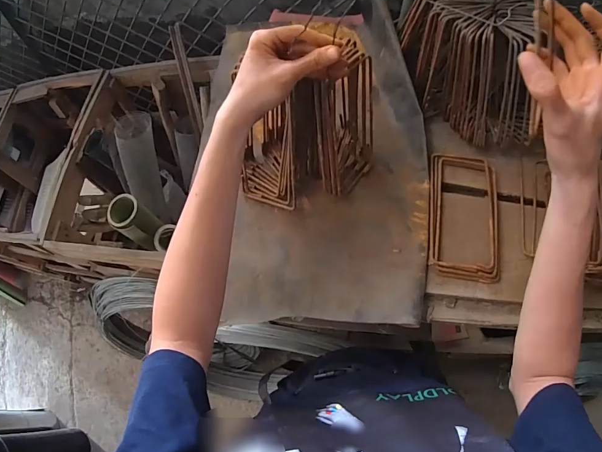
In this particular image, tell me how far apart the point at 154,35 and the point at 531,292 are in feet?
4.07

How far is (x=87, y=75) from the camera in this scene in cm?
104.8

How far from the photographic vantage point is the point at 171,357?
310 mm

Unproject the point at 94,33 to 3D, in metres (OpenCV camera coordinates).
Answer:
(-0.728, -0.663, 1.044)

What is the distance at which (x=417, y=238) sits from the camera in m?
0.52

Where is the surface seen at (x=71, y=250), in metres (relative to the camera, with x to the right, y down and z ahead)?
(-0.592, 0.061, 0.842)

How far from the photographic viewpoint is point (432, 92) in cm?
58.7

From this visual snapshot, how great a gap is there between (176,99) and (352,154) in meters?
0.76

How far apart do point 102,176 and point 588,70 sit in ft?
4.05

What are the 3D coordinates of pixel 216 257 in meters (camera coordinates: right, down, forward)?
(-0.084, 0.030, 0.366)

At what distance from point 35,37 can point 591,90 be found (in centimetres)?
157.3

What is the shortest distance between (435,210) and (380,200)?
84 mm

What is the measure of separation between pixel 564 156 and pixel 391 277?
0.996ft

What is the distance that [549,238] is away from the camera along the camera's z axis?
28.5 centimetres

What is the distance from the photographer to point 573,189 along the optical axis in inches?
9.37

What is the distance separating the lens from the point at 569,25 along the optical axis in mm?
223

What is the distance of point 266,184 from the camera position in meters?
0.57

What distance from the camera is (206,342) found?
1.162 ft
